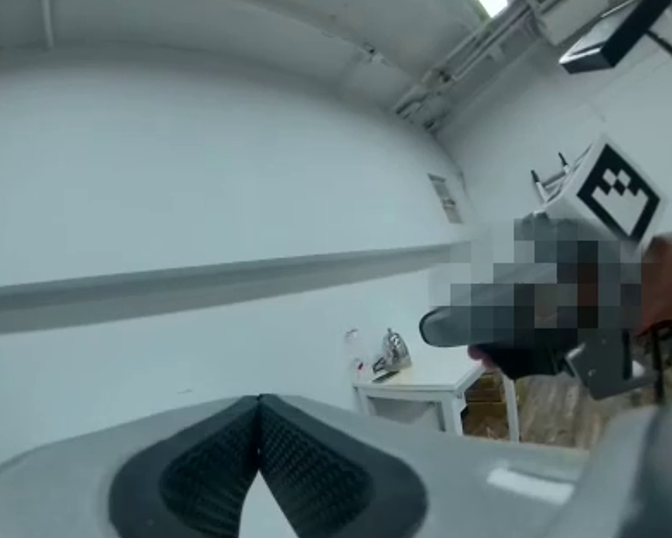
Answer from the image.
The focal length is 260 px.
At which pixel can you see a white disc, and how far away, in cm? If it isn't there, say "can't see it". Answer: can't see it
